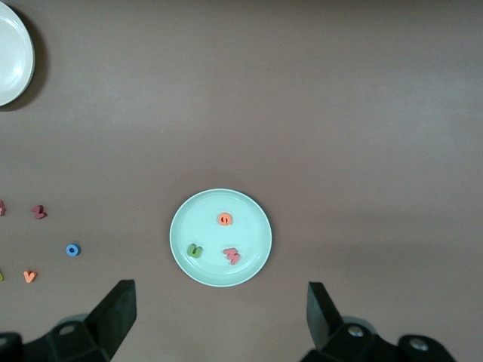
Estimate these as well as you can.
Which way along the image's horizontal axis does the round blue plate at (197, 228) need to go to meet the cream-white plate at (17, 56)? Reply with left or right.
Left
In the image, does the cream-white plate at (17, 56) appear up or down from the round blue plate at (197, 228)?
Up
Quick one: the round blue plate at (197, 228) wider than 90 millimeters? Return a boolean.
True
